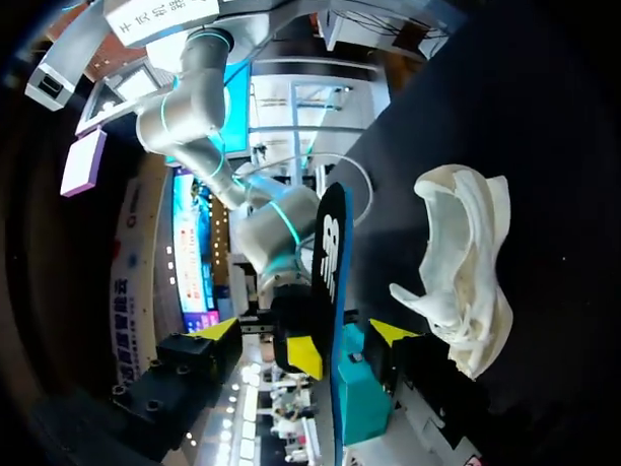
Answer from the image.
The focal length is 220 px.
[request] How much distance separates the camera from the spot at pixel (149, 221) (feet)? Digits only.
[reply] 14.2
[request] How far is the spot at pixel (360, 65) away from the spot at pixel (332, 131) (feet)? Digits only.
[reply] 2.6
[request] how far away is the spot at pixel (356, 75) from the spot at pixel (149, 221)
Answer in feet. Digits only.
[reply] 17.7
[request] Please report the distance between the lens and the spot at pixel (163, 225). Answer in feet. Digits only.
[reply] 17.1
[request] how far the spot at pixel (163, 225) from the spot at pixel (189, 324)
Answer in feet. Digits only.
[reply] 10.7
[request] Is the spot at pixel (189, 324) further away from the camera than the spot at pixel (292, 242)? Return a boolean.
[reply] true
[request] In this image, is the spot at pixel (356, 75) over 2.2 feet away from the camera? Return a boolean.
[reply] true
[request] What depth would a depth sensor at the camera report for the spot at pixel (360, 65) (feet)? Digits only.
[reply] 4.8
